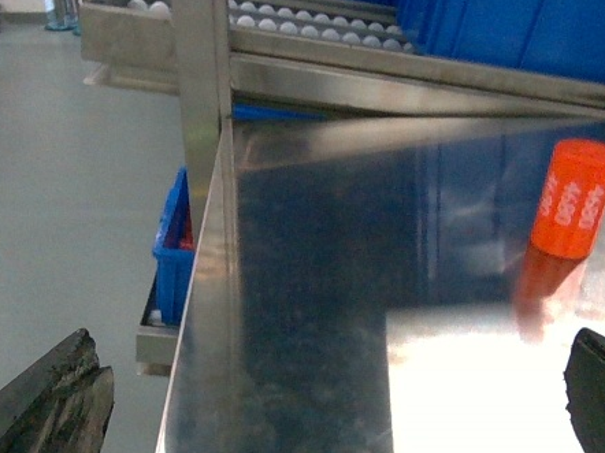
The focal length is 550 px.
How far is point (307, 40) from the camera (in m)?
0.727
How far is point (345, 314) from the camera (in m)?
0.373
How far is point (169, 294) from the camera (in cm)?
98.8
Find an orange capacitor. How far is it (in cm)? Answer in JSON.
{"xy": [583, 169], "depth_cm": 39.7}
